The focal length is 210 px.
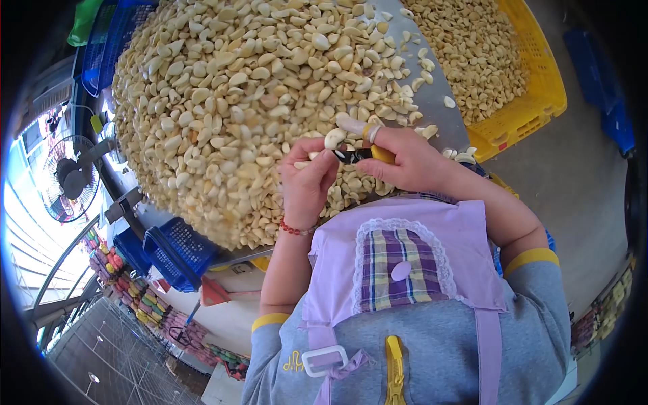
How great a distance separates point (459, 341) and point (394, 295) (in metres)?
0.08

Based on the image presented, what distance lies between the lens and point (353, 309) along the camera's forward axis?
5.85 inches

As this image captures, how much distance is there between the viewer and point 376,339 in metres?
0.15

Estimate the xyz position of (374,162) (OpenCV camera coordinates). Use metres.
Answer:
(0.056, -0.048, 0.225)

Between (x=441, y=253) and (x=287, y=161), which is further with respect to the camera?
(x=287, y=161)

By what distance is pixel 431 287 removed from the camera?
0.463 ft

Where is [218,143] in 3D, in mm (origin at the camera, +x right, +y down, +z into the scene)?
(-176, -103, 302)

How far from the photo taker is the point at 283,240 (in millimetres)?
311

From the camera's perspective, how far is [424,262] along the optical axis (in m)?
0.17

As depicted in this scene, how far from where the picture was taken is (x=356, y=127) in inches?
8.67

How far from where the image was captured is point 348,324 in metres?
0.17

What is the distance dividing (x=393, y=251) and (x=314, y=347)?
0.392 ft

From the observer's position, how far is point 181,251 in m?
0.49

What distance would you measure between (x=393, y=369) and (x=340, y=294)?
0.09 m

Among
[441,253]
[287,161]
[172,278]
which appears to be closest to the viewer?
[441,253]

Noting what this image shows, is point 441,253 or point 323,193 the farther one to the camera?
point 323,193

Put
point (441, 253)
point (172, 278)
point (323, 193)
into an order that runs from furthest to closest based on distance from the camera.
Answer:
1. point (172, 278)
2. point (323, 193)
3. point (441, 253)

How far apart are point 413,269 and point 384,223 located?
9.4cm

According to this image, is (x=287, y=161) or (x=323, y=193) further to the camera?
(x=323, y=193)

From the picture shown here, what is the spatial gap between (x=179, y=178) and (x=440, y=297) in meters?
0.41

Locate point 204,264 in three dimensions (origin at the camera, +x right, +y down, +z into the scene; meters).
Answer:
(-0.369, 0.181, 0.545)

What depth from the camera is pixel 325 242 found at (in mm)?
233

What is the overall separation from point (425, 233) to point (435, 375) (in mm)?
156
